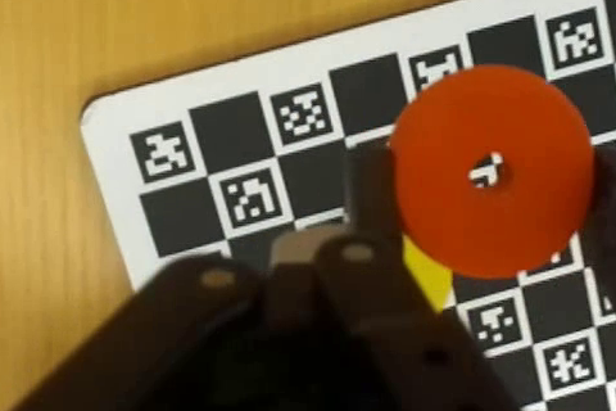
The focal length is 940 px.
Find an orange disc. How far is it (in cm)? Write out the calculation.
Location: (493, 111)
Endpoints: (468, 70), (518, 271)
Size in the image = √((518 − 468)² + (271 − 70)²) = 207 px
Real size ≈ 3.6 cm
Distance from the camera = focal length × real size ÷ size in the image = 940 × 3.6 ÷ 207 = 16.3 cm
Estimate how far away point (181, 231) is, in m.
0.268
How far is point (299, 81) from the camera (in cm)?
26.1
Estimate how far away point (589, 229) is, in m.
0.166
